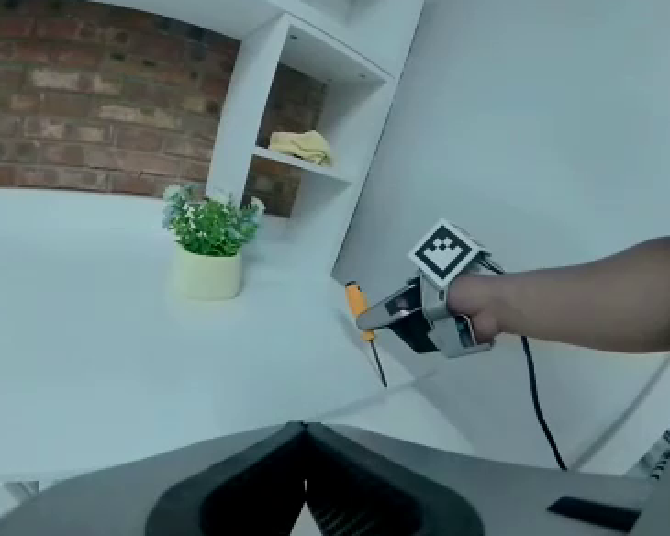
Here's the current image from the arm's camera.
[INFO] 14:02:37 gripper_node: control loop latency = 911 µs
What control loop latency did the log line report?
911 µs
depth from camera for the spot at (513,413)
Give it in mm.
643 mm
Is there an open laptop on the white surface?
No, there isn't one.
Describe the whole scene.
A white desk stands by a brick wall and a white shelf unit, with a leafy plant in a pale pot on it and a yellow cloth on a shelf. From the right, an arm with a gripper device bearing a black-and-white marker reaches in, holding a screwdriver with an orange handle. The dark jaws of another gripper show at the bottom edge.
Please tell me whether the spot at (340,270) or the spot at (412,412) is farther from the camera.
the spot at (340,270)
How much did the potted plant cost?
Can't tell from the photo.
